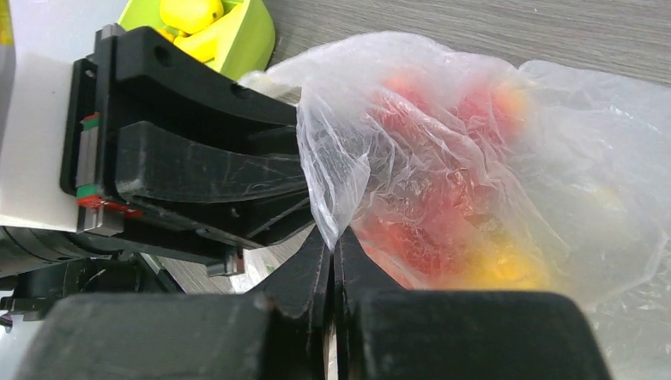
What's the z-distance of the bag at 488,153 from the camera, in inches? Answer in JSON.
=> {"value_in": 8.9}
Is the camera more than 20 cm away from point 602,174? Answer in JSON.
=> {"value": true}
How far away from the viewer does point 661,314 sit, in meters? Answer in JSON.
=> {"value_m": 0.235}
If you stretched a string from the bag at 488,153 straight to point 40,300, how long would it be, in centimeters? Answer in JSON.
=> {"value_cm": 45.0}
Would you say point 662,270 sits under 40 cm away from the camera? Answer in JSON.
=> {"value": true}
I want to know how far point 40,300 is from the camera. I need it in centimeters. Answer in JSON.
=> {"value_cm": 38.3}
